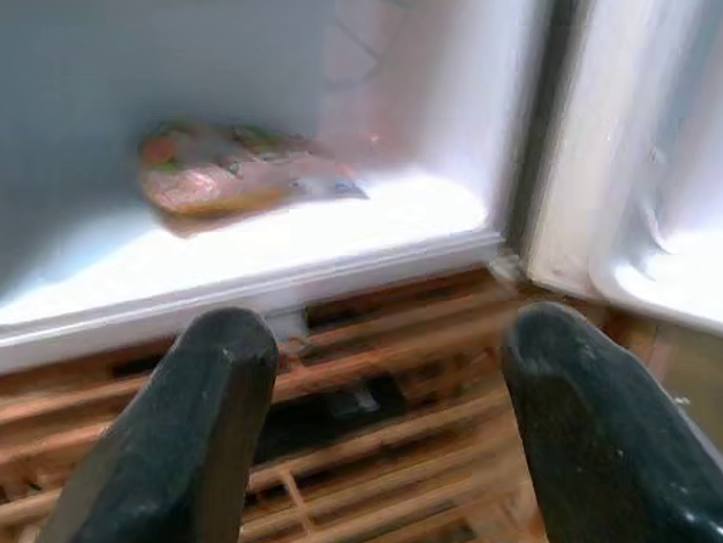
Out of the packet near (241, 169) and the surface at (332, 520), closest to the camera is the packet near (241, 169).
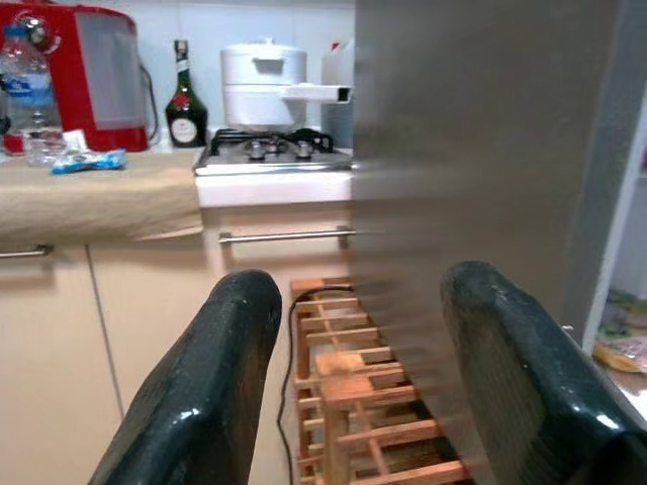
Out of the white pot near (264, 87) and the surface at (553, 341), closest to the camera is the surface at (553, 341).
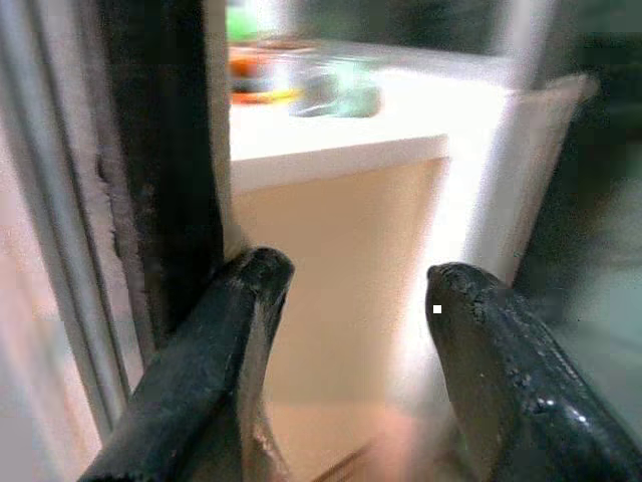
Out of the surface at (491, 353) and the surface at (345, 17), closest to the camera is the surface at (491, 353).
